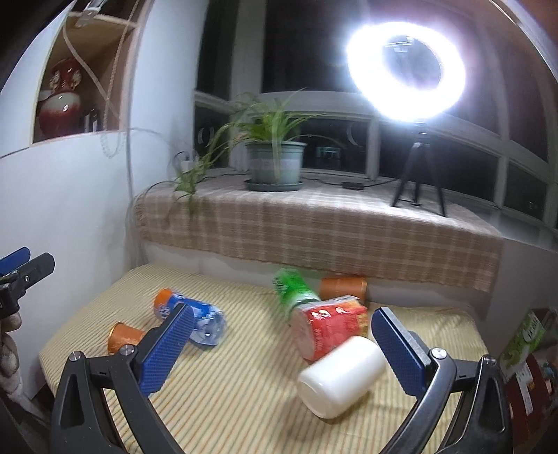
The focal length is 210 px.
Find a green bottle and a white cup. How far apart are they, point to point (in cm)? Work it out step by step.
Green bottle: pixel (293, 290), depth ≈ 35.6 cm
White cup: pixel (344, 377), depth ≈ 19.0 cm
Offset in the image plane ≈ 7.9 cm
Depth offset = 35.6 − 19.0 = 16.6 cm
Total distance = √(offset in the image plane² + depth offset²) = √(7.9² + 16.6²) = 18.4 cm
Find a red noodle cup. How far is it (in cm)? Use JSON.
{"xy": [331, 327], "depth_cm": 26.2}
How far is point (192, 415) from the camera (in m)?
0.182
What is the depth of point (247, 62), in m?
0.882
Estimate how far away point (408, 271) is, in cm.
36.3
